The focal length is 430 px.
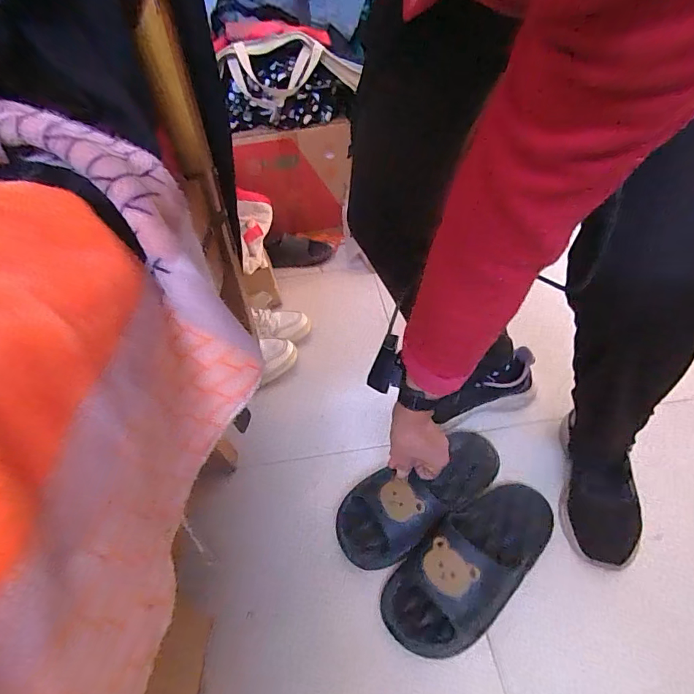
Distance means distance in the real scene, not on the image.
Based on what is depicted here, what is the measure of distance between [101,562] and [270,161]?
114.9cm

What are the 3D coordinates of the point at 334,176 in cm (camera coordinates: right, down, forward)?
(-3.3, -47.0, 118.6)

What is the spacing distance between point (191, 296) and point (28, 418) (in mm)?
124

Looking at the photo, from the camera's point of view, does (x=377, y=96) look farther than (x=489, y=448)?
No

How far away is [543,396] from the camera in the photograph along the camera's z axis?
815mm

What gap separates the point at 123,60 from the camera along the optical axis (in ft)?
1.13

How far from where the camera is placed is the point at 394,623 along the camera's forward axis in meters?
0.55

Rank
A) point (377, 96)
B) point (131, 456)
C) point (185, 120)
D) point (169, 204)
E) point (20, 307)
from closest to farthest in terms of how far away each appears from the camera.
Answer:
point (20, 307) → point (131, 456) → point (169, 204) → point (185, 120) → point (377, 96)

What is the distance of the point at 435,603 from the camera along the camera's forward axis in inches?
21.80

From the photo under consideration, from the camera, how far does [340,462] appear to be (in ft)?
2.50

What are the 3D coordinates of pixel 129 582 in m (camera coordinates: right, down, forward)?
(-0.092, 0.100, 0.183)

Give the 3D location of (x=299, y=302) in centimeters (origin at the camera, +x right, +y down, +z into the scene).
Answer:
(-12.6, -11.8, 115.3)

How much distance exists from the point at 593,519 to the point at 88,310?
26.38 inches

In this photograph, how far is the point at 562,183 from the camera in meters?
0.23

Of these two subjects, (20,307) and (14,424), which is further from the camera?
(20,307)

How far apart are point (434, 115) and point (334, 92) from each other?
2.282 ft

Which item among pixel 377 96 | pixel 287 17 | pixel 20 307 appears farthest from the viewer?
pixel 287 17

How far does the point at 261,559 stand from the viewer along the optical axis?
2.178ft

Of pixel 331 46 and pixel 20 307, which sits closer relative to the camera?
pixel 20 307

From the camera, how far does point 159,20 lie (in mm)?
374

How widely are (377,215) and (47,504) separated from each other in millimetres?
475

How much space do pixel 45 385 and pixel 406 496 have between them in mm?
519

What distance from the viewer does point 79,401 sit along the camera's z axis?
185 millimetres
